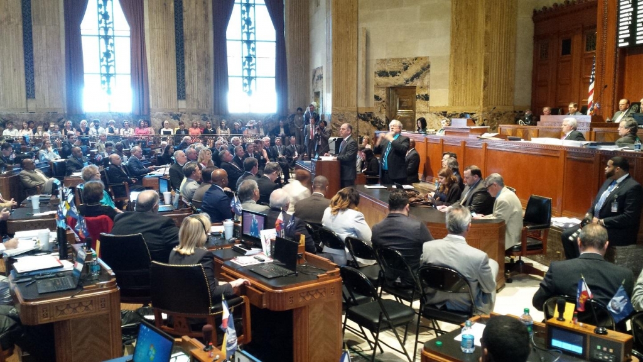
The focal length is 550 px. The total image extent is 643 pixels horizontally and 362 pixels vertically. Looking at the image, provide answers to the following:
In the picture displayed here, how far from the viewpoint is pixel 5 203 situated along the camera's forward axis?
21.1ft

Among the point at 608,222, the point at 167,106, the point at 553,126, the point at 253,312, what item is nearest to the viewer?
the point at 253,312

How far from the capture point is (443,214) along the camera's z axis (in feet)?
20.3

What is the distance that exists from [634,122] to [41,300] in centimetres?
684

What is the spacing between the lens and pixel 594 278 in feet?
11.5

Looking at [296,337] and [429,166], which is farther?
[429,166]

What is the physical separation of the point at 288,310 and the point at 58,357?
1531mm

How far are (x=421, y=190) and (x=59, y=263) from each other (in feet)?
20.8

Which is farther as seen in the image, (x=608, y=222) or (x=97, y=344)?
(x=608, y=222)

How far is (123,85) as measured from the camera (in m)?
18.3

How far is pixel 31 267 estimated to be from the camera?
12.9ft

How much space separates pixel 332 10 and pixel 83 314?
41.9 feet

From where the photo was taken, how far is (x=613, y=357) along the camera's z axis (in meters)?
2.53

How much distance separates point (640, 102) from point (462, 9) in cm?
572

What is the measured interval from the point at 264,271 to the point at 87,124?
586 inches

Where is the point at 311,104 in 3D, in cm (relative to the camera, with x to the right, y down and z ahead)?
(-30, -237, 1705)

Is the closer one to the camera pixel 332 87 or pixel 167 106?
pixel 332 87

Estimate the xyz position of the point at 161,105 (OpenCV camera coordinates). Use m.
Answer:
(-5.21, -2.47, 17.92)

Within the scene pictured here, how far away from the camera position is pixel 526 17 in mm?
13695

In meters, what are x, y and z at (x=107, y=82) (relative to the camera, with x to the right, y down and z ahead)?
(-7.13, -3.27, 18.28)

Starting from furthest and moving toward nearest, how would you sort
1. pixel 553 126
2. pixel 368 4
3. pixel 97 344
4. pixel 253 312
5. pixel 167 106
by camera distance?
pixel 167 106 → pixel 368 4 → pixel 553 126 → pixel 253 312 → pixel 97 344

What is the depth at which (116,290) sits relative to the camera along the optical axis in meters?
3.64

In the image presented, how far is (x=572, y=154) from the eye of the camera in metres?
6.76
